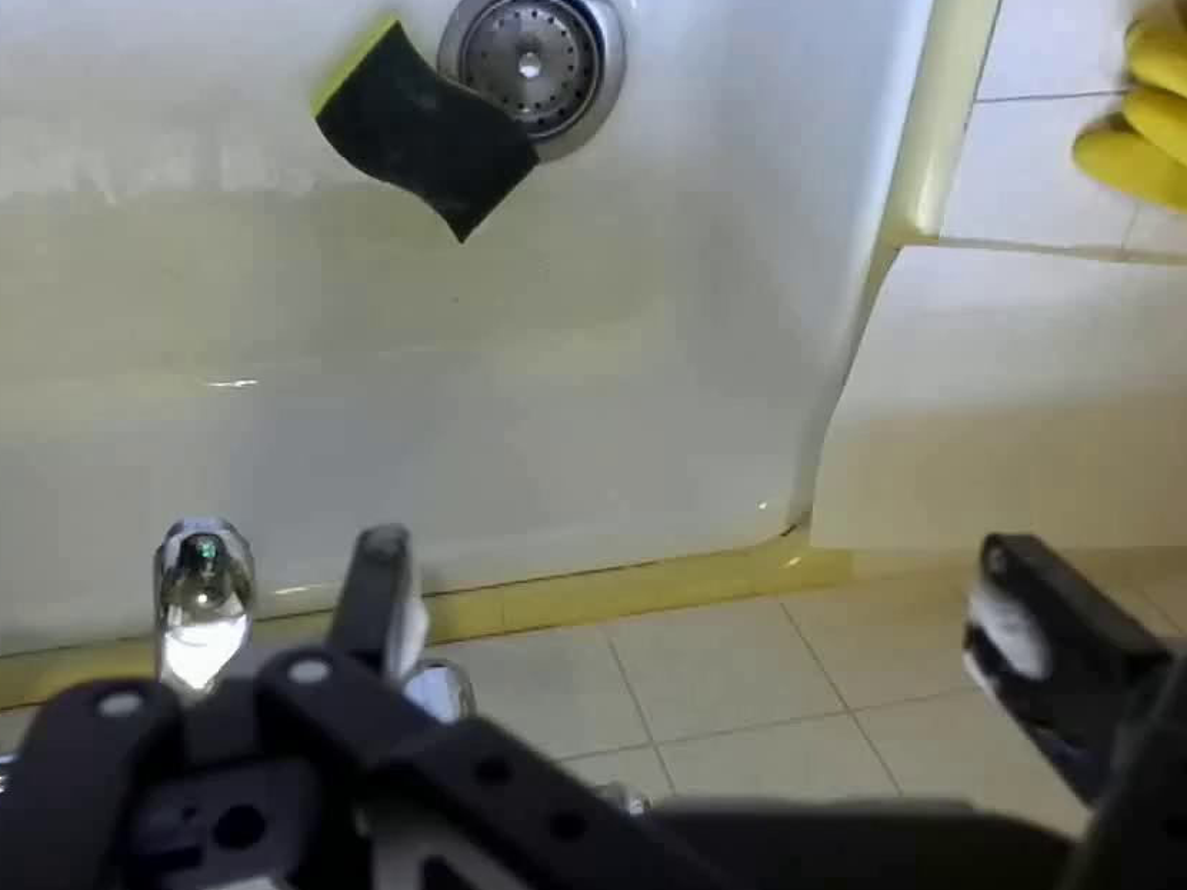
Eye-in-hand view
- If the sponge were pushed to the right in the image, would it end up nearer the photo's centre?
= yes
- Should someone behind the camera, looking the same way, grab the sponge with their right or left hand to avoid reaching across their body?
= left
